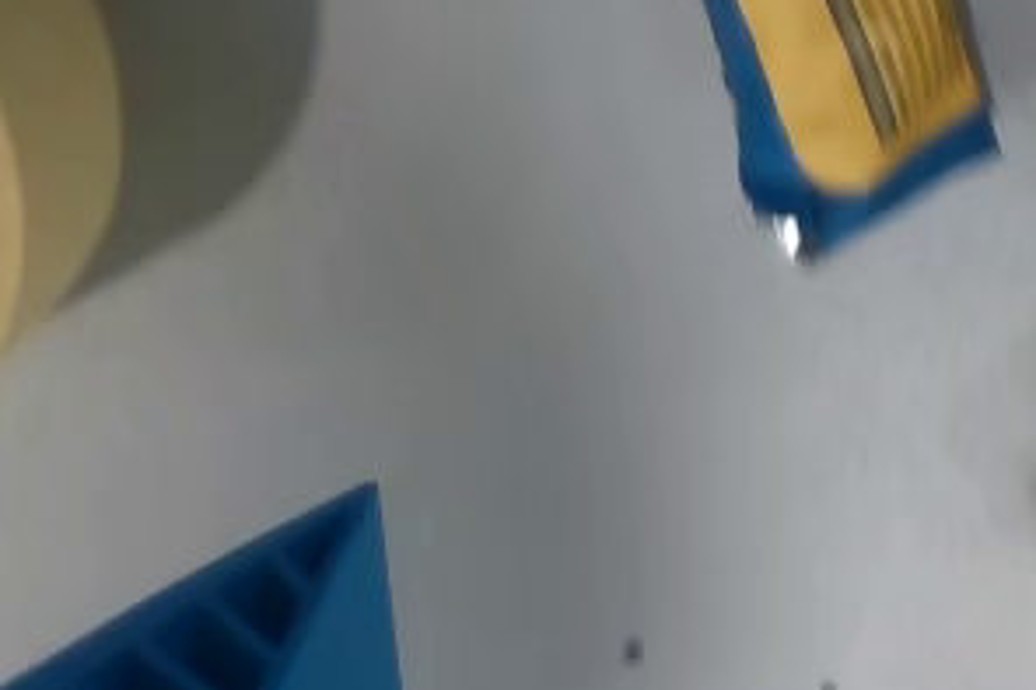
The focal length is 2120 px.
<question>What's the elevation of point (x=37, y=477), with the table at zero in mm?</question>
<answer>Approx. 0 millimeters</answer>
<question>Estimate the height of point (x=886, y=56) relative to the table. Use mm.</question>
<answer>Approx. 27 millimeters</answer>
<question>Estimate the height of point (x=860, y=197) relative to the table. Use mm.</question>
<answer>Approx. 27 millimeters</answer>
